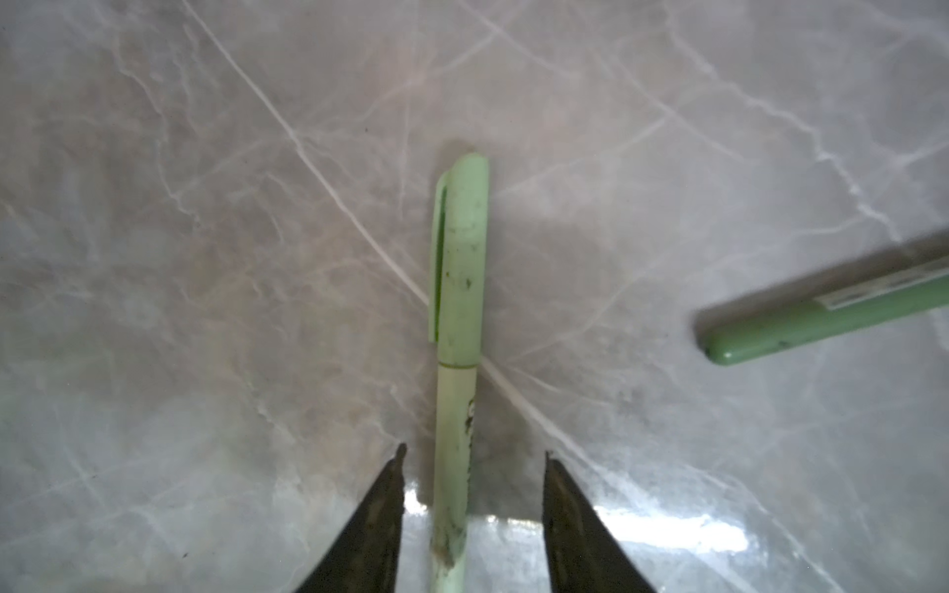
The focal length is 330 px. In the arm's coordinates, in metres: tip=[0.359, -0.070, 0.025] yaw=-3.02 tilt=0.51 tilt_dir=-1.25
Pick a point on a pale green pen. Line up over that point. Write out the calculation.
Pale green pen: pixel (459, 221)
Where the gripper would land: (473, 470)
Gap right in the image ≈ -0.003 m
Gap up in the image ≈ 0.070 m
Image right, in the arm's axes = (cos(yaw), sin(yaw)) = (cos(-3.02), sin(-3.02)) = (-0.993, -0.121)
Image up, in the arm's axes = (-sin(yaw), cos(yaw)) = (0.121, -0.993)
Move = gap right × image right + gap up × image up = -0.003 × (-0.993, -0.121) + 0.070 × (0.121, -0.993) = (0.011, -0.069) m
Goal = tip + move = (0.359, -0.070) + (0.011, -0.069) = (0.370, -0.139) m
Length of the move = √(0.011² + (-0.069)²) = 0.070 m
Already lined up (within 0.02 m)? 0.070 ≥ 0.02, so no
